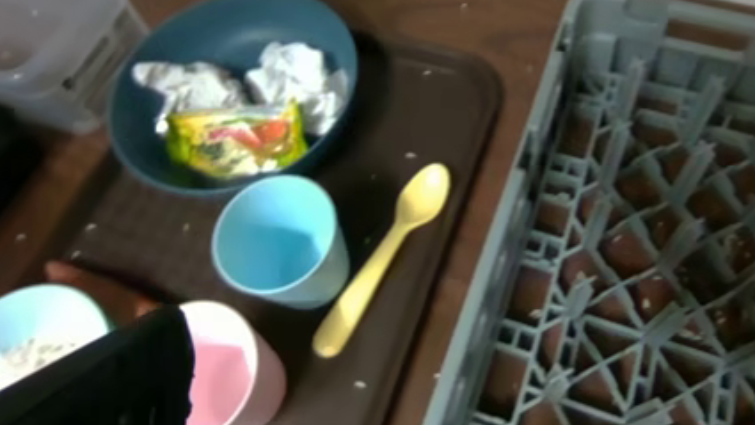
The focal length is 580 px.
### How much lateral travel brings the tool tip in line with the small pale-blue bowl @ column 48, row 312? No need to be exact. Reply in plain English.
It's 28cm to the left.

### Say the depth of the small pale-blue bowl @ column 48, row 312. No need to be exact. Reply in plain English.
Maybe 38cm.

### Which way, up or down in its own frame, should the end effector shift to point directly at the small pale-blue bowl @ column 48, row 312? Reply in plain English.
Shift down.

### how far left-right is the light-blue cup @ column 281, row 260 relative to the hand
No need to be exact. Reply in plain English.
13cm to the left, approximately.

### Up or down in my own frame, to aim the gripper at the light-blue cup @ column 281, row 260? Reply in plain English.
Move down.

